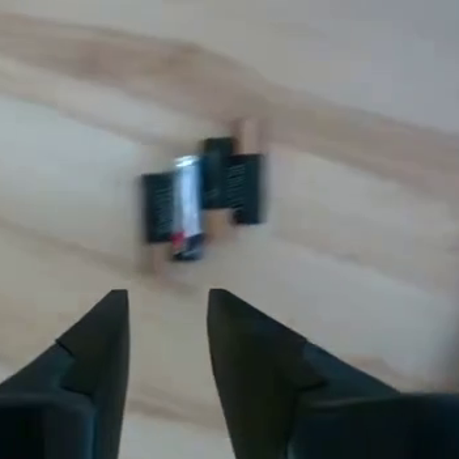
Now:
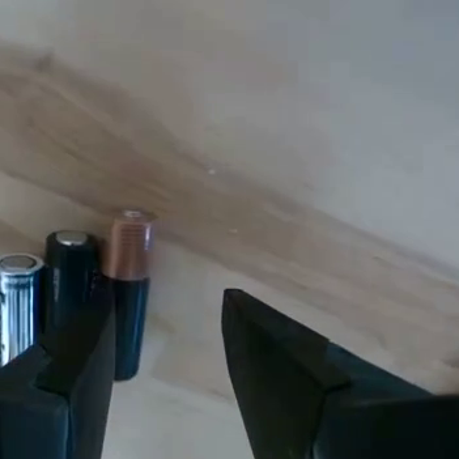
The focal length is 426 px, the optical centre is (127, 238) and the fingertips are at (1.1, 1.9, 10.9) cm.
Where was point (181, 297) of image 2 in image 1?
[285, 177]
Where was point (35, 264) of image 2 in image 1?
[194, 159]
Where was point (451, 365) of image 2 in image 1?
out of view
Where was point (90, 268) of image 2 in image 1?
[228, 155]
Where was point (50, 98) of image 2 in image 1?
[195, 67]
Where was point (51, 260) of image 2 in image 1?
[205, 152]
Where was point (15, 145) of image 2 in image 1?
[178, 94]
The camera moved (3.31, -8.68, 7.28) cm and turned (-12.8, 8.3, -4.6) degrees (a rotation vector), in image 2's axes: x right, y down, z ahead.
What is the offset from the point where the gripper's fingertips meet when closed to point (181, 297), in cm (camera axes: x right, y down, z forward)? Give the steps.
In image 1: (285, 177)
Lens distortion: small
With the camera's turn undone = (285, 177) rotated by (12.8, -8.3, 4.6) degrees = (233, 91)
Shift in y = 91 - 297 = -206 px
Pixels from centre = 91 - 238 = -147 px
Depth = (focal length * move down - pixels from centre * move ahead) / shift = (426 * (-8.68) - (-147) * 7.28) / (-206) = (-3697.68 - (-1070.16)) / (-206) = -2627.52 / (-206) = 12.8 cm
Right of the camera = (x - centre x) * depth / focal length = (181 - 127) * 12.8 / 426 = 1.6 cm
Down from the camera = (y - centre y) * depth / focal length = (297 - 238) * 12.8 / 426 = 1.8 cm
From the fingertips = (right, down, depth) - fingertips = (1.6, 1.8, 12.8) - (1.1, 1.9, 10.9) = (0.5, -0.1, 1.9) cm
Between the fingers? no
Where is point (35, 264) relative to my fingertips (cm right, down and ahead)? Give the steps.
In image 1: (194, 159)
Lens distortion: small
With the camera's turn undone = (194, 159) rotated by (12.8, -8.3, 4.6) degrees = (144, 60)
Shift in y = 60 - 264 = -204 px
Pixels from centre = 60 - 238 = -178 px
Depth = (focal length * move down - pixels from centre * move ahead) / shift = (426 * (-8.68) - (-178) * 7.28) / (-204) = (-3697.68 - (-1295.84)) / (-204) = -2401.84 / (-204) = 11.8 cm
Right of the camera = (x - centre x) * depth / focal length = (35 - 127) * 11.8 / 426 = -2.5 cm
Down from the camera = (y - centre y) * depth / focal length = (264 - 238) * 11.8 / 426 = 0.7 cm
From the fingertips = (right, down, depth) - fingertips = (-2.5, 0.7, 11.8) - (1.1, 1.9, 10.9) = (-3.6, -1.2, 0.9) cm
Between the fingers? maybe
